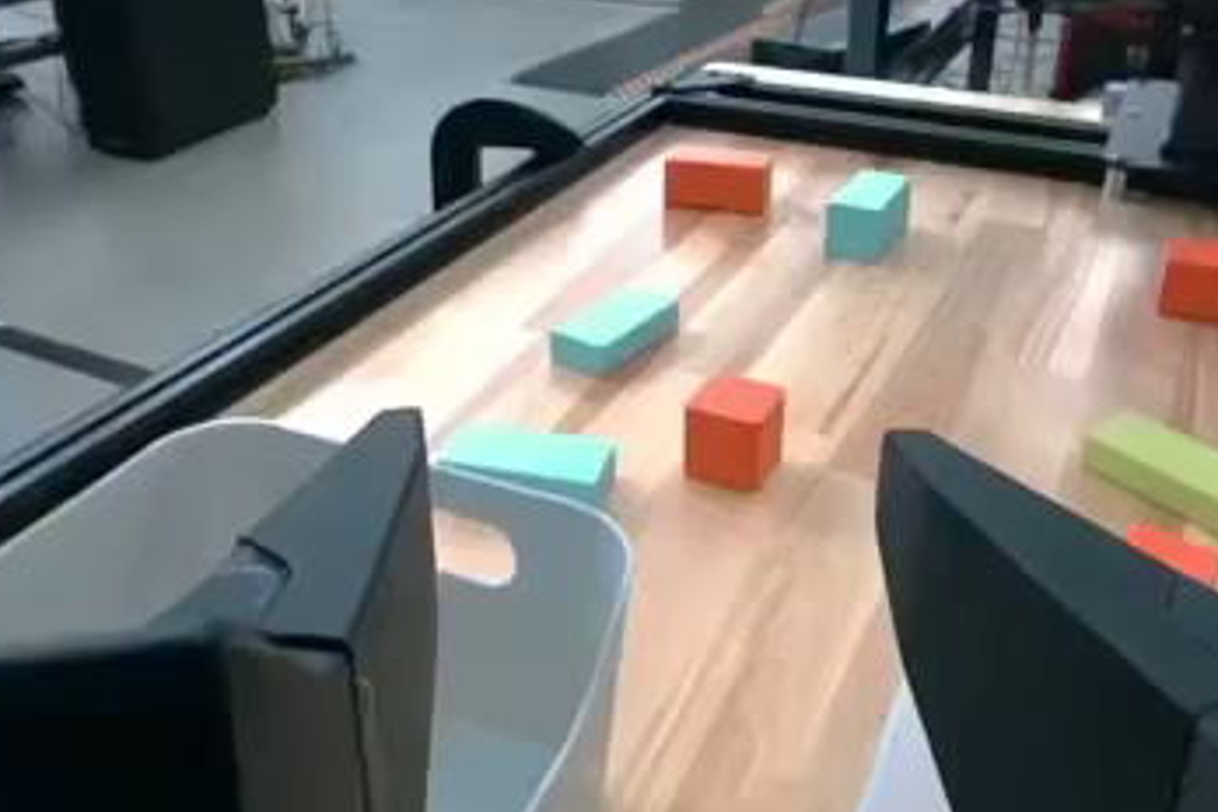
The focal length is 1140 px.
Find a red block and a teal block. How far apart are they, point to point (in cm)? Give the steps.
Red block: at (736, 414), depth ~ 41.4 cm
Teal block: at (628, 320), depth ~ 51.1 cm
Gap in the image plane ~ 5.1 cm
Depth gap = 51.1 - 41.4 = 9.7 cm
Distance = sqrt(gap in the image plane**2 + depth gap**2) = sqrt(5.1**2 + 9.7**2) = 11.0 cm
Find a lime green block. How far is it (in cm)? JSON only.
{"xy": [1156, 460], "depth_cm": 41.1}
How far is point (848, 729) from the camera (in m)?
0.317
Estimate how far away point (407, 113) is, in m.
3.623
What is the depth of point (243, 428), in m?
0.308
